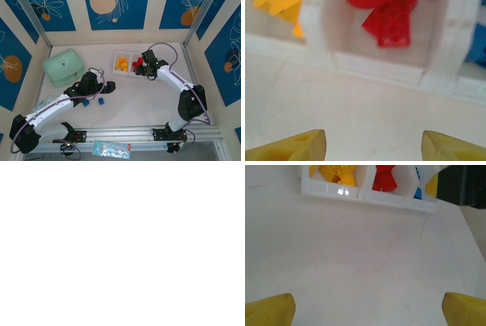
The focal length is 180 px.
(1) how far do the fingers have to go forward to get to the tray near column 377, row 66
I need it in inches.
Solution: Projected onto the approach axis, the distance from the fingertips to the tray near column 377, row 66 comes to 3.7 inches.
